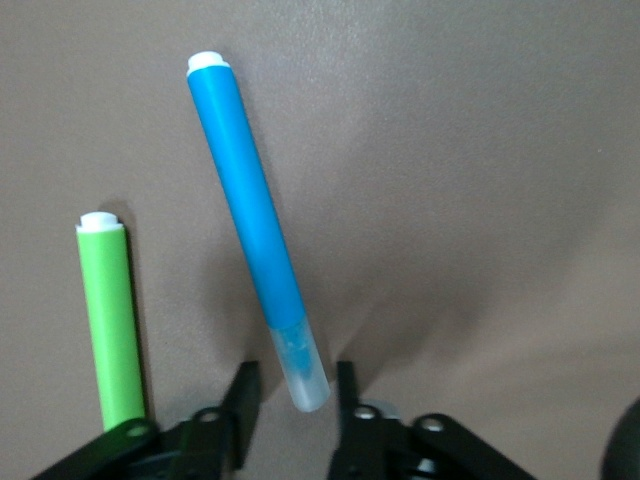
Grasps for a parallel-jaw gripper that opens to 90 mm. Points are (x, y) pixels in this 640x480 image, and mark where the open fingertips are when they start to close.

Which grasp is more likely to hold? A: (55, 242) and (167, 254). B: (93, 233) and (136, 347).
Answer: A

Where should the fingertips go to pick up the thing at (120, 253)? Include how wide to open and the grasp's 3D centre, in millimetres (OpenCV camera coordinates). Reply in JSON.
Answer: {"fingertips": [[72, 315], [165, 314]], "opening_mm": 37, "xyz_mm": [-78, 28, 148]}

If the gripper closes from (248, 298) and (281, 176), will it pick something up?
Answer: No

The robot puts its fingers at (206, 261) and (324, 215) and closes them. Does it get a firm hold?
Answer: Yes

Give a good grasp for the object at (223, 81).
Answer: [[217, 257], [315, 230]]

